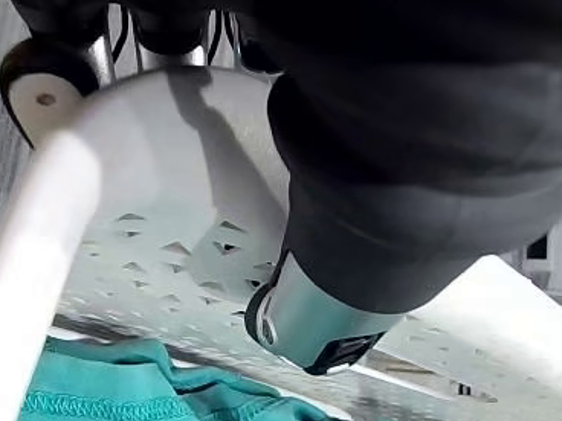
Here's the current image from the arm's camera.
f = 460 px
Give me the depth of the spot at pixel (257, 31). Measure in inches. About 2.3 in from the camera.
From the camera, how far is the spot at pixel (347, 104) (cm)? About 5.4 cm.
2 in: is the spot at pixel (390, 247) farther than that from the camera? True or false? true
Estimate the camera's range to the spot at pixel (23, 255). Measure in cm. Approximately 7.5 cm.
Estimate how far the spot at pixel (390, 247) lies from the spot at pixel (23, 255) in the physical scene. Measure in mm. My estimate is 59 mm.
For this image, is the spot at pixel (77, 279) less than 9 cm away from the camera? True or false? false
